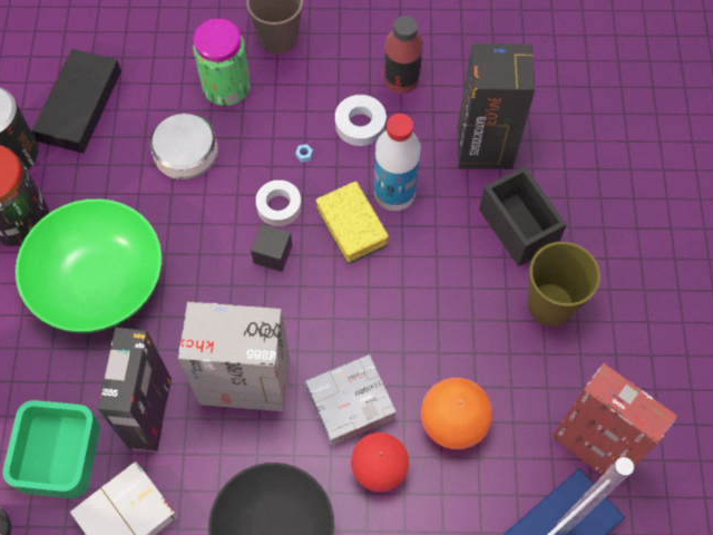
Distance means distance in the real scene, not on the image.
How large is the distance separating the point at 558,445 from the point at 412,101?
1.631ft

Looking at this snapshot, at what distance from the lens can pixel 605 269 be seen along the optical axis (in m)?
1.302

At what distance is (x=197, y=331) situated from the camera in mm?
1089

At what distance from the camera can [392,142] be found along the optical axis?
47.61 inches

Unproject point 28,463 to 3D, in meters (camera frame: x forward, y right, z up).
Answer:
(1.196, -0.379, -0.226)

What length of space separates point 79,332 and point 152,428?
153mm

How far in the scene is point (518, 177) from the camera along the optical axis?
1297 millimetres

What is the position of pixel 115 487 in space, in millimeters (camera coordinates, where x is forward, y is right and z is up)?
(1160, -270, -246)

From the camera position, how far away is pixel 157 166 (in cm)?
135.4

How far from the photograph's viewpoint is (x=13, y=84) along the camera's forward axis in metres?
1.413

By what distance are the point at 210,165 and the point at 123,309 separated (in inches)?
8.76

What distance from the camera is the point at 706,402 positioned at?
1.231 m

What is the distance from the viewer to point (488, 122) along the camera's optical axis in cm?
125.5

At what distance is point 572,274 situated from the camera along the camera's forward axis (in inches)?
49.34

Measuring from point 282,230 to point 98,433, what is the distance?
1.070 feet

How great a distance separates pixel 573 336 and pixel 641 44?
45.0 cm

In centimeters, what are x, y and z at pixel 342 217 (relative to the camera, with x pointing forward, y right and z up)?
(129.7, -1.7, 6.2)

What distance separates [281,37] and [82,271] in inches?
16.02
